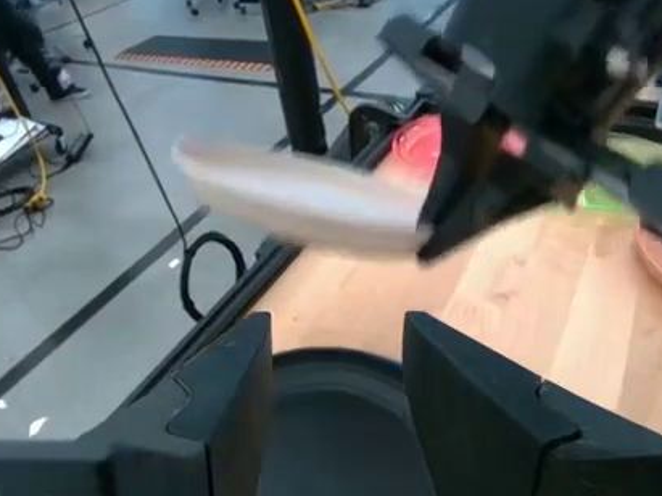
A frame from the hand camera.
How far must the fingertips go to be at the black plate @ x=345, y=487? Answer in a sentence.
Measured at the fingertips, my distance to the black plate is 269 millimetres.
